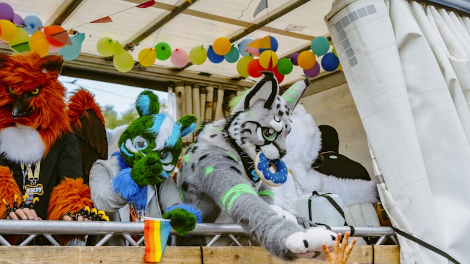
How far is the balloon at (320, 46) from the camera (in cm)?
392.6
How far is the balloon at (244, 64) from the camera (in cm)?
434.8
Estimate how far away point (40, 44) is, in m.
3.65
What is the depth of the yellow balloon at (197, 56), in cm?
435.9
